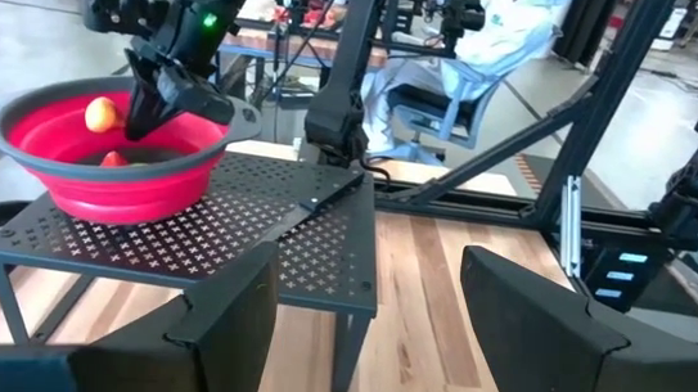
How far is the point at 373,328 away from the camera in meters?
0.49

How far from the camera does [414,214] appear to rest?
69.7 cm

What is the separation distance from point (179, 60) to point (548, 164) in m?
3.15

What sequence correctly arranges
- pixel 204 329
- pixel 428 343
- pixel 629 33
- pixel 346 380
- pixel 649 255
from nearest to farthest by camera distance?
pixel 204 329
pixel 346 380
pixel 428 343
pixel 629 33
pixel 649 255

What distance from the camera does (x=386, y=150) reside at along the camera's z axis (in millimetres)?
2402

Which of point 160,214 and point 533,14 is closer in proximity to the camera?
point 160,214

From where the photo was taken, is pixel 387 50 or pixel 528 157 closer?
pixel 387 50

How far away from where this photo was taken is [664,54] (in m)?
5.16

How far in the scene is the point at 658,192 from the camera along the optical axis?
9.437 ft

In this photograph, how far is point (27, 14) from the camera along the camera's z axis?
3.99 m

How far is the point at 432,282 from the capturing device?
56.8 centimetres

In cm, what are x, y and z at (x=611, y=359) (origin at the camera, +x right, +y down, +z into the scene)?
(3.6, 2.2, 5.8)

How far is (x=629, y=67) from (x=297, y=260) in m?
0.51

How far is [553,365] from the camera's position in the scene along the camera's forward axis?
0.07 m

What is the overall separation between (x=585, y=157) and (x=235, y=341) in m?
0.68

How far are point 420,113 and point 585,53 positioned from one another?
4.13 meters

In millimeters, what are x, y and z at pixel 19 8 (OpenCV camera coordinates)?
(-3373, -1922, 4115)
